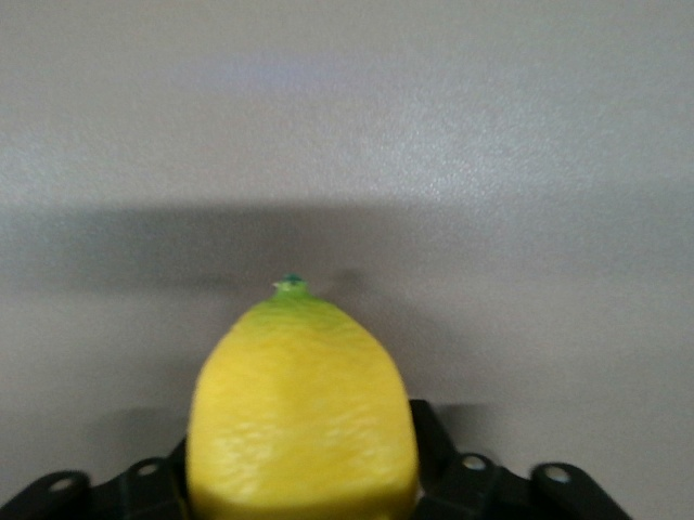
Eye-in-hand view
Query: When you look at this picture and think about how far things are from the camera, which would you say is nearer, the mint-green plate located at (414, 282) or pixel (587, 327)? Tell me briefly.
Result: I don't see a mint-green plate.
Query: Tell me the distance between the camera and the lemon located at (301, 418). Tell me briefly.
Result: The lemon located at (301, 418) sits about 0.092 m away.
